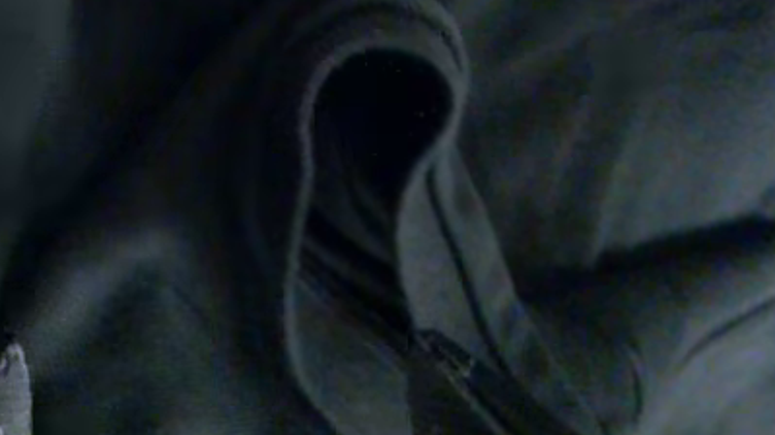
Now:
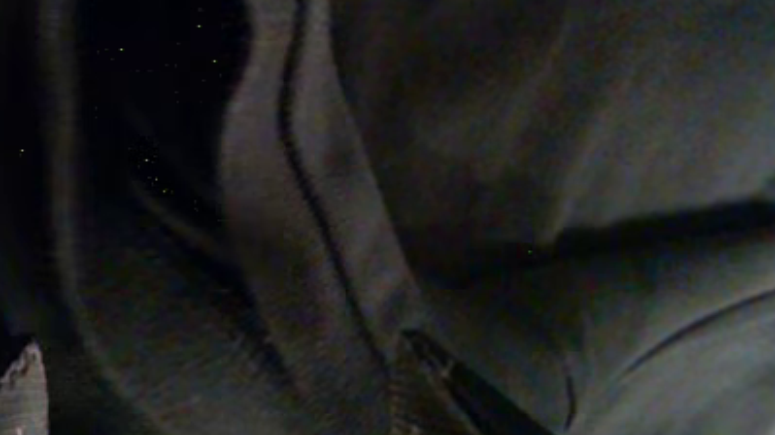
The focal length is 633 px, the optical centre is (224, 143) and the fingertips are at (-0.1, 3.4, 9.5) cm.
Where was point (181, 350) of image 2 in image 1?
[355, 365]
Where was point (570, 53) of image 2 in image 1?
[599, 103]
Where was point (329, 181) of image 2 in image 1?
[458, 220]
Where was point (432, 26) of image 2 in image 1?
[499, 86]
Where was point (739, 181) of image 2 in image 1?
[736, 201]
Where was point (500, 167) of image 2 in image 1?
[553, 201]
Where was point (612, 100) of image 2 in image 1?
[632, 138]
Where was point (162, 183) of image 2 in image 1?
[316, 224]
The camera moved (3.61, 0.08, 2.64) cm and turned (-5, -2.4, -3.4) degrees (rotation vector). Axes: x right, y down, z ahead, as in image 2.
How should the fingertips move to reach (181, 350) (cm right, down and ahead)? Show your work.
Match in image 1: (355, 365)
Lens distortion: small
With the camera's turn undone = (355, 365) rotated by (5, 2.4, 3.4) degrees = (367, 314)
Disparity in x = 367 - 181 = 186 px
Pixels from centre = 367 - 224 = 143 px
Depth = (focal length * move right - pixels from centre * move ahead) / disparity = (633 * 3.61 - 143 * 2.64) / 186 = (2285.13 - 377.52) / 186 = 1907.61 / 186 = 10.3 cm
Right of the camera = (x - centre x) * depth / focal length = (181 - 224) * 10.3 / 633 = -0.7 cm
Down from the camera = (y - centre y) * depth / focal length = (350 - 143) * 10.3 / 633 = 3.4 cm
Offset = (right, down, depth) - fingertips = (-0.7, 3.4, 10.3) - (-0.1, 3.4, 9.5) = (-0.6, 0.0, 0.8) cm
If I closed now, would that point be between the fingertips? maybe
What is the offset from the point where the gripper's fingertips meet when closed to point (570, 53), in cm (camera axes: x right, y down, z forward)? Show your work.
Match in image 1: (599, 103)
Lens distortion: small
With the camera's turn undone = (599, 103) rotated by (5, 2.4, 3.4) degrees = (642, 69)
Disparity in x = 642 - 570 = 72 px
Pixels from centre = 642 - 224 = 418 px
Depth = (focal length * move right - pixels from centre * move ahead) / disparity = (633 * 3.61 - 418 * 2.64) / 72 = (2285.13 - 1103.52) / 72 = 1181.61 / 72 = 16.4 cm
Right of the camera = (x - centre x) * depth / focal length = (570 - 224) * 16.4 / 633 = 9.0 cm
Down from the camera = (y - centre y) * depth / focal length = (53 - 143) * 16.4 / 633 = -2.3 cm
Offset = (right, down, depth) - fingertips = (9.0, -2.3, 16.4) - (-0.1, 3.4, 9.5) = (9.1, -5.7, 6.9) cm
If I closed now, would that point be between the fingertips? no
